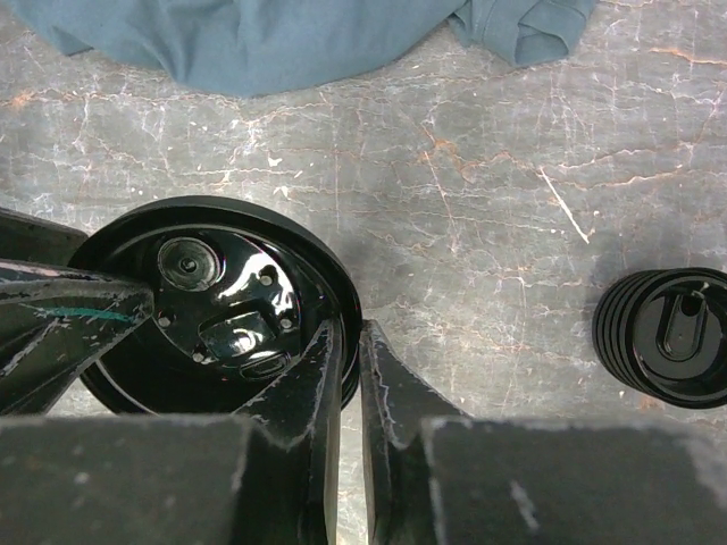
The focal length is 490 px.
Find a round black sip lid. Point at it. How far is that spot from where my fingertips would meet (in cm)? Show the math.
Where the fingertips would meet: pixel (351, 329), depth ≈ 15.0 cm
Round black sip lid: pixel (682, 326), depth ≈ 32.5 cm
Ahead = object depth − fingertip depth = 32.5 − 15.0 = 17.5 cm
Right of the fingertips ≈ 21.9 cm
Down from the fingertips ≈ 1.8 cm
Total distance = √(ahead² + right² + down²) = √(17.5² + 21.9² + 1.8²) = 28.1 cm
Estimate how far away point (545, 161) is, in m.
0.38
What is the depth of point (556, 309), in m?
0.38
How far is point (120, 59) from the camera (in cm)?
38.2
